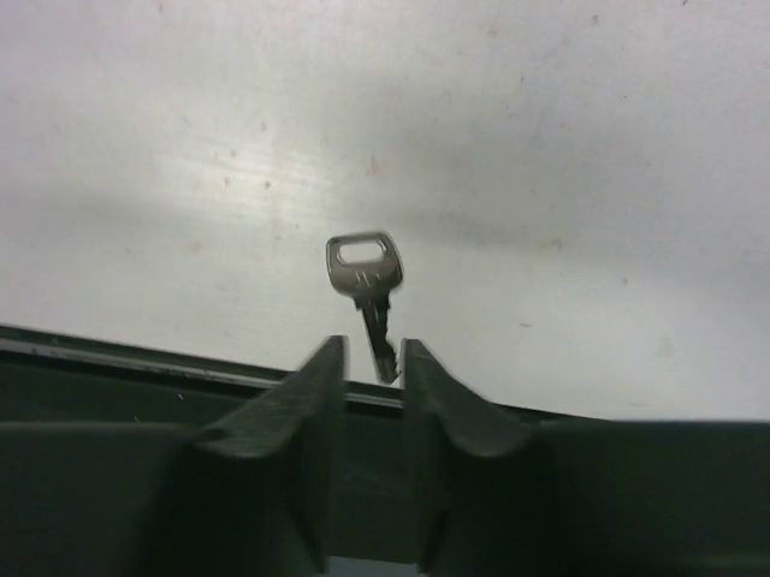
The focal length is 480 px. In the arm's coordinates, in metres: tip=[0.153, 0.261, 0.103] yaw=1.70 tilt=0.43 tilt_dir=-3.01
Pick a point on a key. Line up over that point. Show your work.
Key: pixel (367, 281)
Where the gripper would land: (373, 343)
Gap right in the image: about -0.001 m
Gap up in the image: about 0.023 m
Image right, in the arm's axes = (cos(yaw), sin(yaw)) = (cos(1.70), sin(1.70)) = (-0.129, 0.992)
Image up, in the arm's axes = (-sin(yaw), cos(yaw)) = (-0.992, -0.129)
Move = gap right * image right + gap up * image up = -0.001 * (-0.129, 0.992) + 0.023 * (-0.992, -0.129) = (-0.023, -0.004) m
New position = tip + move = (0.153, 0.261) + (-0.023, -0.004) = (0.130, 0.257) m
Length of the move = sqrt((-0.023)^2 + (-0.004)^2) = 0.023 m
Lined up to begin with (within 0.02 m)? 0.023 >= 0.02, so no
